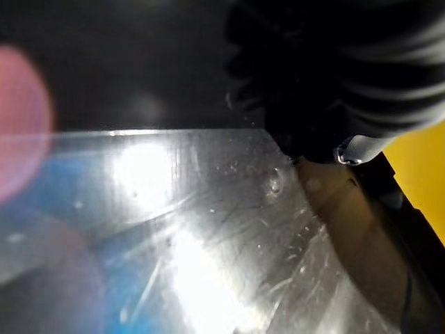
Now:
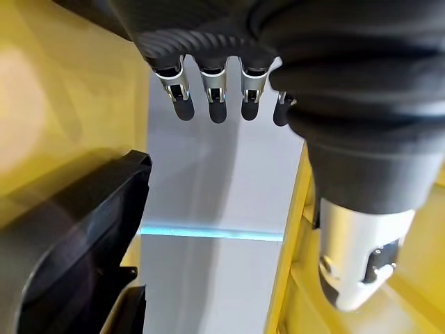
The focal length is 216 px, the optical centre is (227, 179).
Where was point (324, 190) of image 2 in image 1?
on the gripper
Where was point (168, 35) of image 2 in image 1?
moved
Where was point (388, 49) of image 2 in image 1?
on the gripper
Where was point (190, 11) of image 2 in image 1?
moved
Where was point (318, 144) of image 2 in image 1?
on the gripper
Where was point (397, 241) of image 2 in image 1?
on the gripper
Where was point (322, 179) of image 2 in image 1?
on the gripper
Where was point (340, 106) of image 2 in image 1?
on the gripper
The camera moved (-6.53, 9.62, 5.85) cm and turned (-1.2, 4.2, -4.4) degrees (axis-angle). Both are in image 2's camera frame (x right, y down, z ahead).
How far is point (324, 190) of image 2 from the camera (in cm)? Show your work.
Match in image 1: it moves with the camera, so can't triangulate
Depth by eye ≈ 6.4 cm
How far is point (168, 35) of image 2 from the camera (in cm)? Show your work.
Match in image 1: it moved, so can't triangulate
Depth by eye ≈ 7.6 cm
